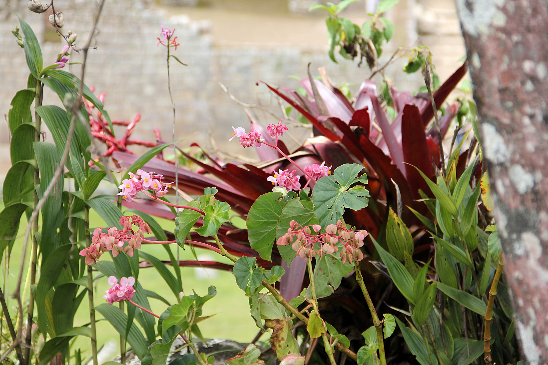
Prompt: how big is the flower cluster at [324, 240] lengthwise
Response: 108 millimetres

